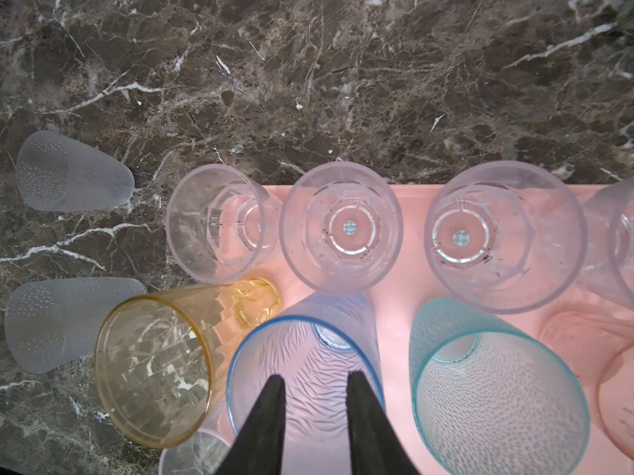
Question: How far away from the viewer does point x=587, y=418 sit in meters?
Answer: roughly 0.12 m

Question: From where this photo was taken, how far away is point x=43, y=186 in meters?
Answer: roughly 0.27 m

Question: Depth estimate for point x=449, y=148, please. [meters]
Answer: roughly 0.25 m

Question: How far back from the lens is point x=310, y=183 in meters?
Answer: roughly 0.19 m

